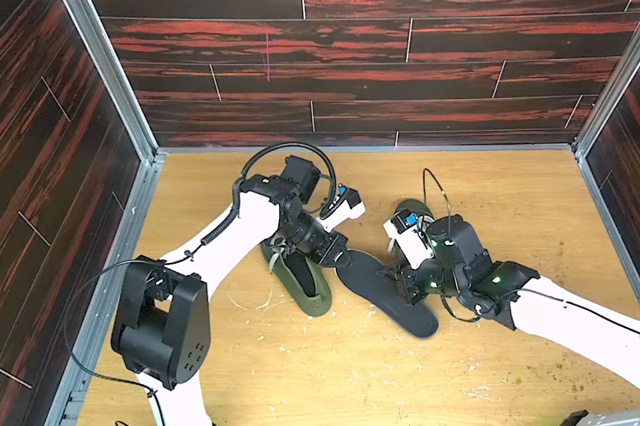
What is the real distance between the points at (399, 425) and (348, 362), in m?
0.143
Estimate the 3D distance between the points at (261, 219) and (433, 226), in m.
0.257
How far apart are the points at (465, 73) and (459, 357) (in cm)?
63.1
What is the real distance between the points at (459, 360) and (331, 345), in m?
0.249
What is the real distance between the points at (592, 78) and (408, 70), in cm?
45.3
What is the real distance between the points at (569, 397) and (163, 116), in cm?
111.3
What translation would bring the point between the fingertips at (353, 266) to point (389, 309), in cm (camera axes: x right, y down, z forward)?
6.8, 8.1, 0.1
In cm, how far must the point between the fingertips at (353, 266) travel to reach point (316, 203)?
15.3
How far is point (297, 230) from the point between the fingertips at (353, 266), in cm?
16.0
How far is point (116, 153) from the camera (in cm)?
109.9
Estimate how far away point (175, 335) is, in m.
0.479
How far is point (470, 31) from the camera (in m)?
0.972
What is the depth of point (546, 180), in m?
1.167
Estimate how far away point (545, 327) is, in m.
0.552
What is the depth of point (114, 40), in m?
0.998
